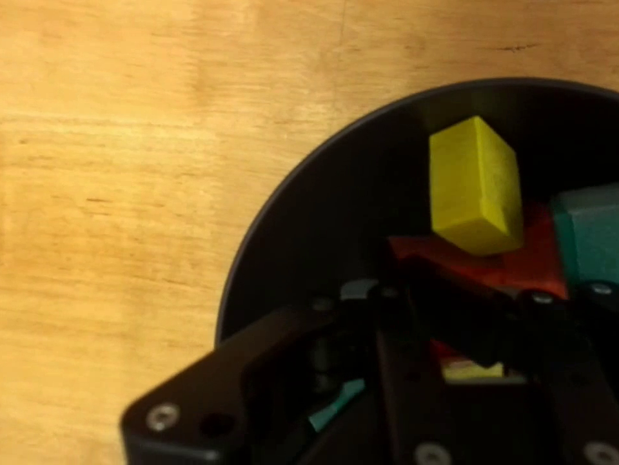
Where along the depth axis is the yellow block at (474, 187), counting from the camera?
Options: 14 cm | 9 cm
=> 14 cm
Please tell me the depth of the spot at (365, 228) as seen from the camera.
Options: 12 cm | 19 cm
=> 19 cm
For my depth test, please say which of the spot at (97, 311) and the spot at (370, 189) is the farther object.
Options: the spot at (97, 311) | the spot at (370, 189)
=> the spot at (97, 311)
Tell me by how much the spot at (20, 372) is farther from the camera than the spot at (601, 204).
Options: 5 cm | 3 cm | 11 cm
=> 11 cm
The spot at (184, 335) — depth?
Options: 33 cm | 22 cm
=> 22 cm
depth of the spot at (561, 276)
Options: 14 cm | 7 cm
=> 14 cm
Quick check: how far is the yellow block at (474, 187) from the spot at (20, 372)?
Options: 140 cm | 24 cm | 43 cm | 77 cm
=> 24 cm
